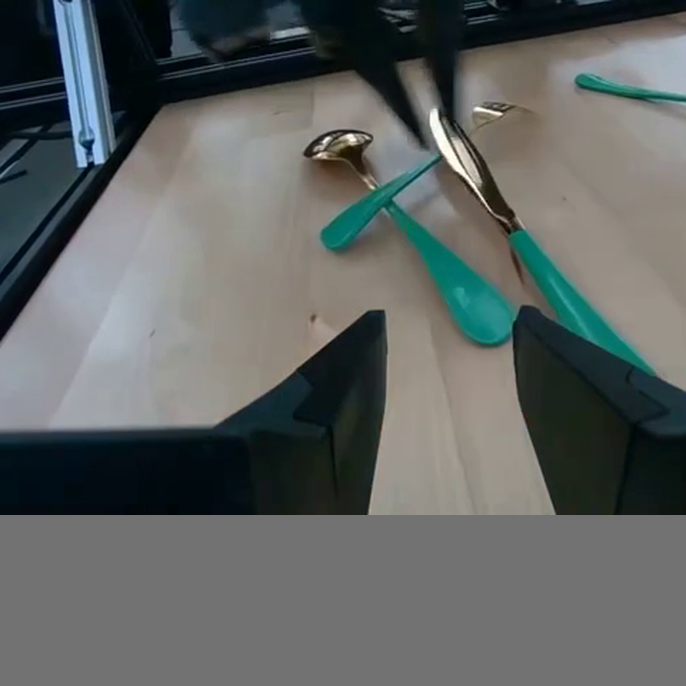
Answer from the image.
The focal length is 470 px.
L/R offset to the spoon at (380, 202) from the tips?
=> 2.4 cm left.
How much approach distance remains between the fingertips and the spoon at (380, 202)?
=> Roughly 14.0 cm ahead of the tips.
